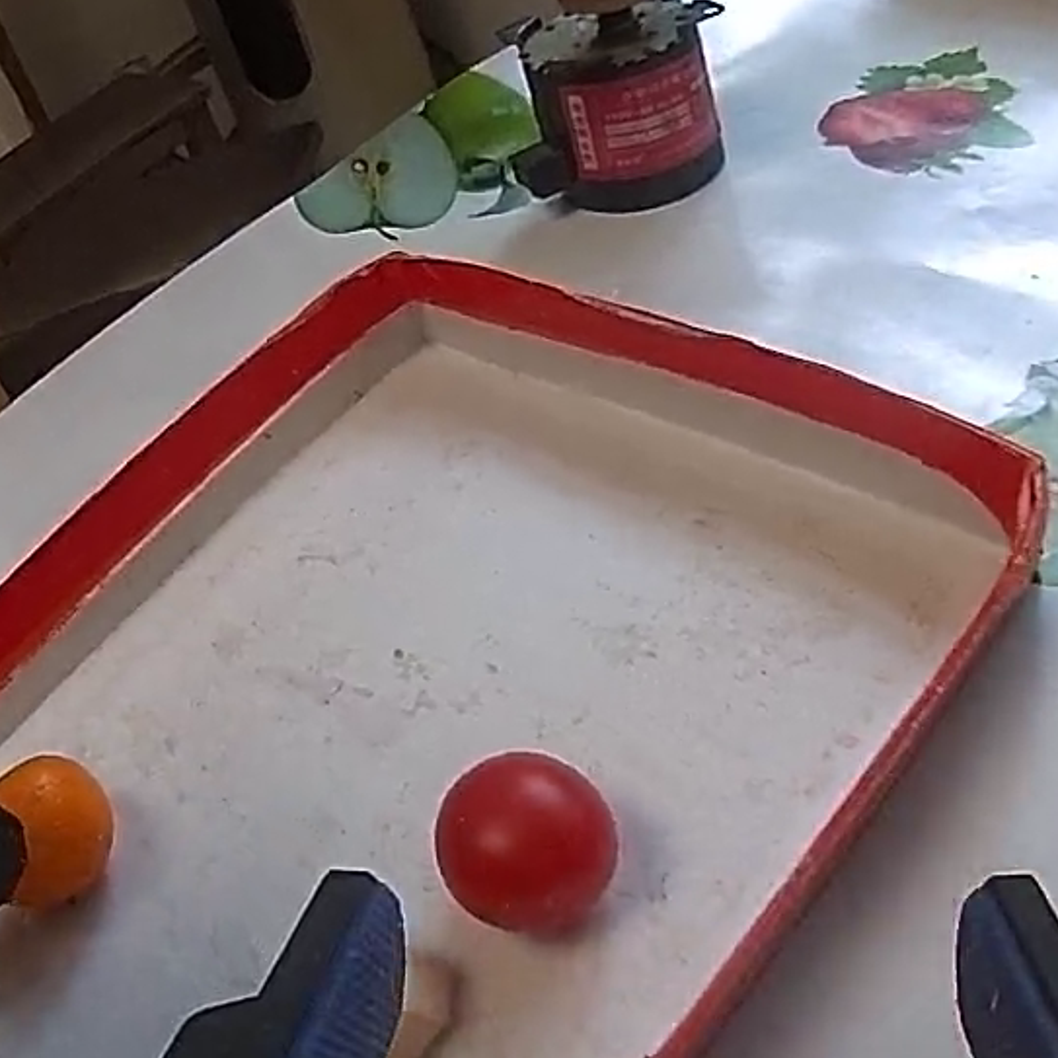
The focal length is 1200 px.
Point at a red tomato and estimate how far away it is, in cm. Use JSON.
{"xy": [527, 842], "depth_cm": 19.8}
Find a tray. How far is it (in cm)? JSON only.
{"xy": [484, 507], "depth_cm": 29.0}
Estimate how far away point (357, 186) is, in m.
0.39
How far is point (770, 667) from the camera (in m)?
0.24
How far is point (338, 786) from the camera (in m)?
0.24
